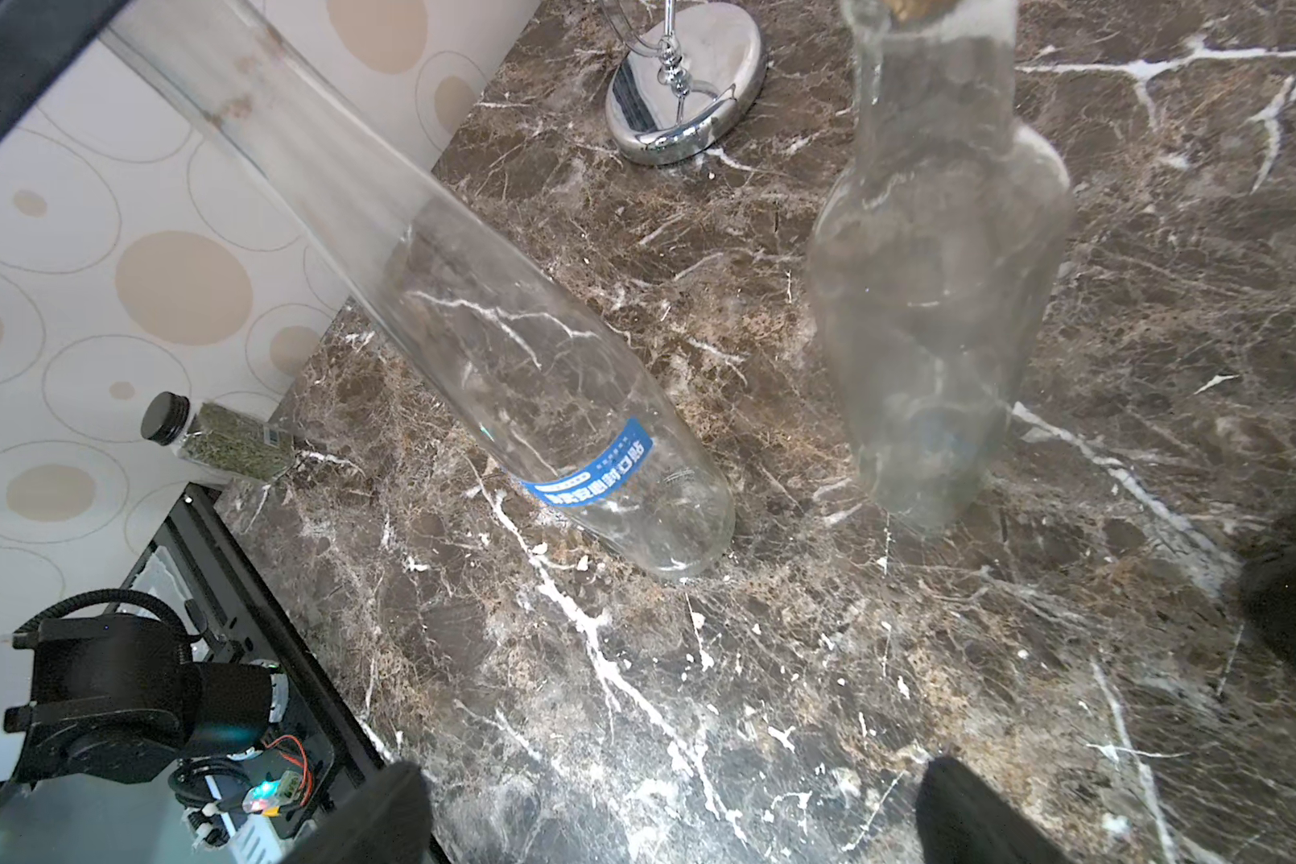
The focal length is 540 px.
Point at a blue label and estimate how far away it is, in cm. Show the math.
Location: (597, 481)
Edge pixels: (543, 500), (650, 439)
Size in the image = √((650 - 543)² + (500 - 439)²) = 123 px
True size ≈ 4.7 cm
Distance = focal length · true size / size in the image = 540 · 4.7 / 123 = 20.6 cm
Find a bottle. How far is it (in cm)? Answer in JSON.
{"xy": [941, 229], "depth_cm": 11.8}
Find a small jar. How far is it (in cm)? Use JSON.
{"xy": [216, 437], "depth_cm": 48.3}
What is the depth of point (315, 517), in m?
0.502
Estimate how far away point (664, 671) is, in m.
0.325
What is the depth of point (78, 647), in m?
0.330
